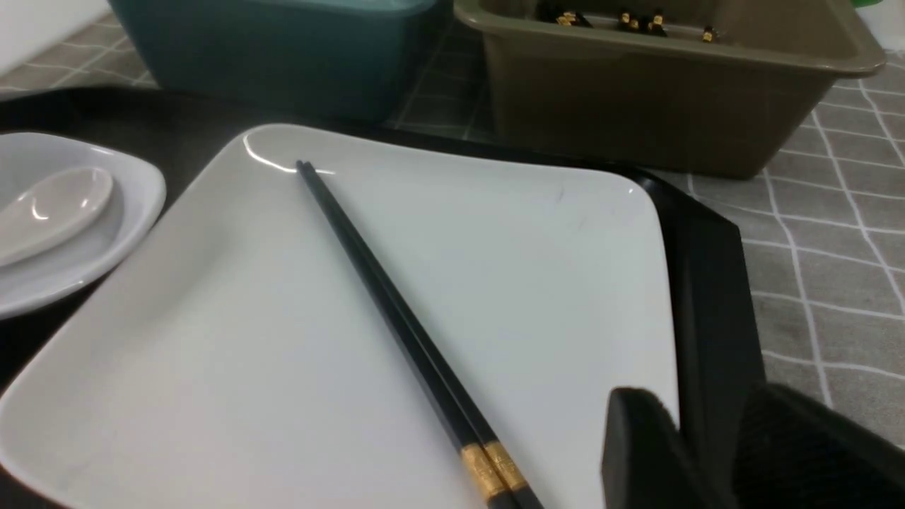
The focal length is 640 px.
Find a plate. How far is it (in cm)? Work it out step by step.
Position in the image: (218, 393)
Endpoints: (73, 317), (671, 317)
Span in pixels = 671 − 73 = 598 px
Actual span ≈ 25.2 cm
Depth = focal length × actual span ÷ span in pixels = 640 × 25.2 ÷ 598 = 27.0 cm
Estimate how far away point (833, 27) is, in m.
0.381
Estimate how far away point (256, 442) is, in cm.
24.7
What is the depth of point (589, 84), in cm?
37.4
